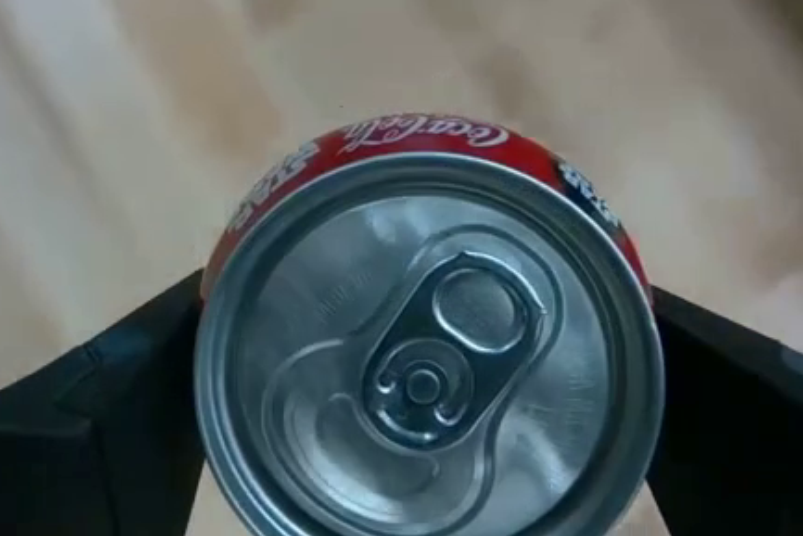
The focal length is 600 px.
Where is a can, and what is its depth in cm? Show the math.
Location: (429, 349)
Endpoints: (201, 325), (653, 325)
Apparent size = 653 - 201 = 452 px
Real size ≈ 5.5 cm
Distance = focal length * real size / apparent size = 600 * 5.5 / 452 = 7.3 cm
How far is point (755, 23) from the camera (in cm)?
32.5
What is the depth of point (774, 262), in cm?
30.1
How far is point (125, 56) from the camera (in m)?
0.295
